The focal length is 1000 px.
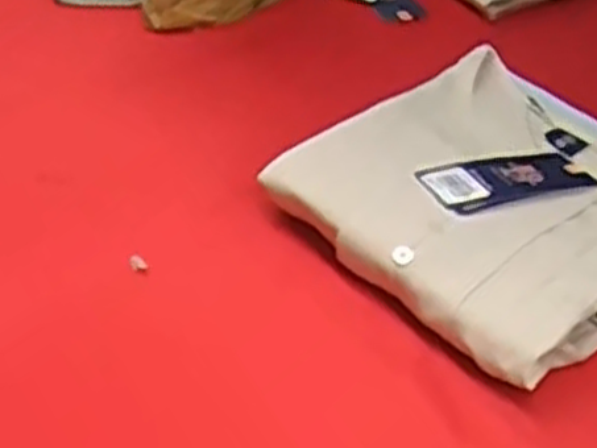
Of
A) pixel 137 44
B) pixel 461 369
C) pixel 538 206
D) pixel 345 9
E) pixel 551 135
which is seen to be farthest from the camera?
pixel 345 9

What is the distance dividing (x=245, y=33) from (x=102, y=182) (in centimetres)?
24.9

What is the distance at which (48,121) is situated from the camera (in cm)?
69.9

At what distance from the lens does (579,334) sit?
0.59 meters

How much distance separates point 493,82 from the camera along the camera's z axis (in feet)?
2.47

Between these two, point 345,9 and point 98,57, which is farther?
point 345,9

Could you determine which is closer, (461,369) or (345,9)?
(461,369)

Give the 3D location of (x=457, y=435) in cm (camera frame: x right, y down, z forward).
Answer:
(8.4, 11.2, 53.3)

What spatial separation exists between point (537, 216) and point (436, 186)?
0.07 metres

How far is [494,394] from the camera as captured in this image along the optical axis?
55.7 cm

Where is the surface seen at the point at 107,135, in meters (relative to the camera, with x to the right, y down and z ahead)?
(-0.134, -0.062, 0.694)

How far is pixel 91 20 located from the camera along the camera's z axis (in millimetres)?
828

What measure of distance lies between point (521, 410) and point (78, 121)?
0.36 m

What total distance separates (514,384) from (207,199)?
232 millimetres

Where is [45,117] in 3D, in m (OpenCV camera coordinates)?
(-0.180, -0.076, 0.702)

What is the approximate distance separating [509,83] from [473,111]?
47mm

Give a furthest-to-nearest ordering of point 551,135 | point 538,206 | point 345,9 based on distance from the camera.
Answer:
point 345,9 > point 551,135 > point 538,206

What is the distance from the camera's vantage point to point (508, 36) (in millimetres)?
886

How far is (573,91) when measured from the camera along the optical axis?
89.0 centimetres

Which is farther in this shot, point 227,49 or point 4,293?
point 227,49

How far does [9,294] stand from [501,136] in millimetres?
350

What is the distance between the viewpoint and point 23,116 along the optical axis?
701 millimetres

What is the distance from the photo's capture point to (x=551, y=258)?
60.7 cm
